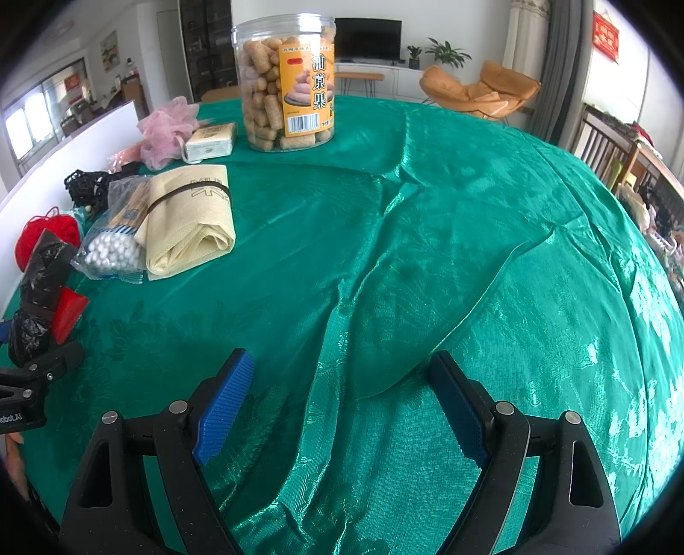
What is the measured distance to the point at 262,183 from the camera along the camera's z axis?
21.3 cm

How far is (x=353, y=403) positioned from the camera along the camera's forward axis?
0.106m

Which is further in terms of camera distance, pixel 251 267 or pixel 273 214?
pixel 273 214

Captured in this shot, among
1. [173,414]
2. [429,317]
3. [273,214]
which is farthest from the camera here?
[273,214]

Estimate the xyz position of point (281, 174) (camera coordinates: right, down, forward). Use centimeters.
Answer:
(-5.1, -9.9, 22.2)

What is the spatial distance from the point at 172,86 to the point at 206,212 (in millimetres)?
4611

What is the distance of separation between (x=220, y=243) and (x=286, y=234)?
0.044 metres

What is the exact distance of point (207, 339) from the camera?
0.124 meters

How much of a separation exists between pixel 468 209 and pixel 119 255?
27.3 cm

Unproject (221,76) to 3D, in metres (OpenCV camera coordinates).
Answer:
(-1.427, -2.523, 2.242)

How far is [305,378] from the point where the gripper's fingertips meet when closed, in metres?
0.024

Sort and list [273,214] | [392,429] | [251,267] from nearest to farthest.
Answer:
[392,429] < [251,267] < [273,214]

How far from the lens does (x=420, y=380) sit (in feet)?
0.364

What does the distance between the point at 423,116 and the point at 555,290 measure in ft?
1.144

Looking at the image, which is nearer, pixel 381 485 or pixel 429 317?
pixel 381 485

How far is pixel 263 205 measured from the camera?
19.2 cm

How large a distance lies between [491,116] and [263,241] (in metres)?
1.802

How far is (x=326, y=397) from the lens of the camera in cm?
10.6

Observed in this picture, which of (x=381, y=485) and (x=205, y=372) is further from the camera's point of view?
(x=205, y=372)

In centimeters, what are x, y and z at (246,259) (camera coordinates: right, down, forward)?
(-5.8, -1.5, 15.8)

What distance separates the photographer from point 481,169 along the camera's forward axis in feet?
0.790

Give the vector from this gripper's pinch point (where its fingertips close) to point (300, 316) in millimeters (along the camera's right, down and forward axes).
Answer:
(-20, -19, 4)

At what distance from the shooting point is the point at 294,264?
0.155 metres

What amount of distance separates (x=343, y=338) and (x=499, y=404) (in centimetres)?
7.7

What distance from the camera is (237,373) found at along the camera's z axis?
3.68 inches

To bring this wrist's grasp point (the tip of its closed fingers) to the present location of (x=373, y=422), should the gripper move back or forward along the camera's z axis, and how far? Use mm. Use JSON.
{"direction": "back", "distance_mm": 29}

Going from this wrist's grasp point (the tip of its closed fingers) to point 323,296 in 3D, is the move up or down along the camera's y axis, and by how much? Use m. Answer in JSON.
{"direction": "up", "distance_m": 0.029}
